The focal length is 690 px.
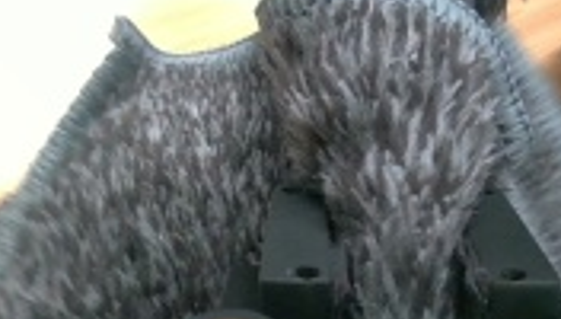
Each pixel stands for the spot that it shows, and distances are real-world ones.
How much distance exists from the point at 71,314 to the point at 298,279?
0.04m

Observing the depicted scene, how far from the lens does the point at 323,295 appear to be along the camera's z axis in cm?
8.0

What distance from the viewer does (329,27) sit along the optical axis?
103 mm

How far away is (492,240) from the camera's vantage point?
0.290ft

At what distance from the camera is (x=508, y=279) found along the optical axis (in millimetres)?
81

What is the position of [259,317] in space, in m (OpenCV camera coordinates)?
(-0.002, 0.018, 0.077)

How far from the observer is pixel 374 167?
9.5 centimetres

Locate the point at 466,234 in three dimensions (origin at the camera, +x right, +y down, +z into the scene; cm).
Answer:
(2.5, 1.0, 9.2)

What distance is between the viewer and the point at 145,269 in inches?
4.28

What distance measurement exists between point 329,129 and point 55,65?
280 mm

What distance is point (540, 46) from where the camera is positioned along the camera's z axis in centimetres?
40.8

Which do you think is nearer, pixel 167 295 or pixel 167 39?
pixel 167 295

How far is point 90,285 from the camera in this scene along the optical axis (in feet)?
0.35

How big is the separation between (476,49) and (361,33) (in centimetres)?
1.7

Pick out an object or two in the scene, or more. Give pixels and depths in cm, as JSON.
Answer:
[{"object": "grey knitted cloth", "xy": [189, 208], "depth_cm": 11.1}]
